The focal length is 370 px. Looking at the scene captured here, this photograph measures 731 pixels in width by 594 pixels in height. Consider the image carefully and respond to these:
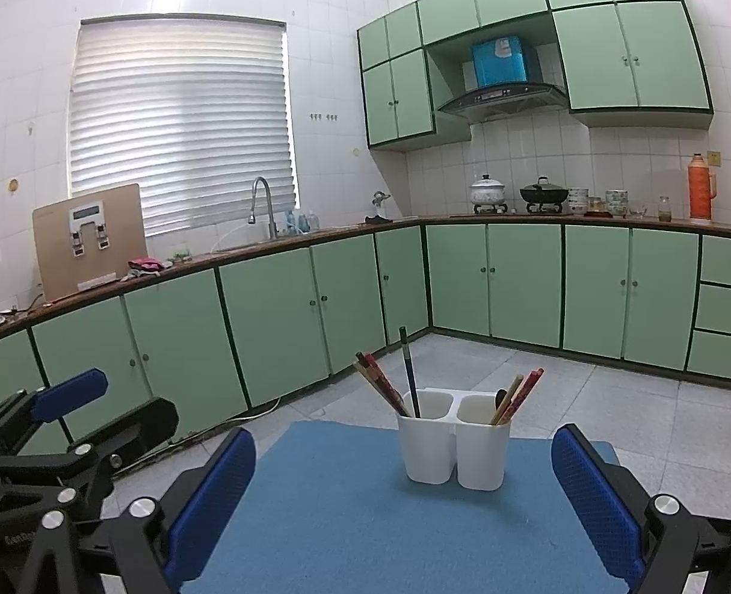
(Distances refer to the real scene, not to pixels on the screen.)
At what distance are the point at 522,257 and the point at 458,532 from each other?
5.780 ft

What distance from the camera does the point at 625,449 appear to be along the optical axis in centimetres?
101.9

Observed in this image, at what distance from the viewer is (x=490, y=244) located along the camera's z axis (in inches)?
79.46

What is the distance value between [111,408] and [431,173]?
2686mm

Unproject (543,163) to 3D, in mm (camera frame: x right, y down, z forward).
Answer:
(1153, -910, 2132)

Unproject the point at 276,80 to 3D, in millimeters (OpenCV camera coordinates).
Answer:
(-620, -1434, 2105)

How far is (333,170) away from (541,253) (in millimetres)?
1507

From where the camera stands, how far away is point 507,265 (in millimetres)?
1970

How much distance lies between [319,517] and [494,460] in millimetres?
249

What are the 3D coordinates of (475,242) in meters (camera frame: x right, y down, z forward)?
(0.641, -0.328, 2.091)

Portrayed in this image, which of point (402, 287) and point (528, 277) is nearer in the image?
point (528, 277)

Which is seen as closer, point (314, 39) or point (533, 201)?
point (533, 201)

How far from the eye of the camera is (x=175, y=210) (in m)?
1.817

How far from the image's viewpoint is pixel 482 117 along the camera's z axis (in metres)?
2.280

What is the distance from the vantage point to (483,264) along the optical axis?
208.8 cm

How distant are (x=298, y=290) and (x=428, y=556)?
150.9cm

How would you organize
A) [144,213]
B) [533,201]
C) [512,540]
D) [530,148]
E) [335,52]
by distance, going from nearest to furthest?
[512,540] → [144,213] → [533,201] → [530,148] → [335,52]

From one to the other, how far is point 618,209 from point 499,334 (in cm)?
103.3

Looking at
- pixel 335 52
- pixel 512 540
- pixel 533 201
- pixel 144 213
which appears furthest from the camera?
pixel 335 52

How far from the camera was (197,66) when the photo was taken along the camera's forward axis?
5.706 ft

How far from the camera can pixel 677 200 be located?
1522mm

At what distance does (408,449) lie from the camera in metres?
0.468

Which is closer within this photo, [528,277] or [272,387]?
[272,387]
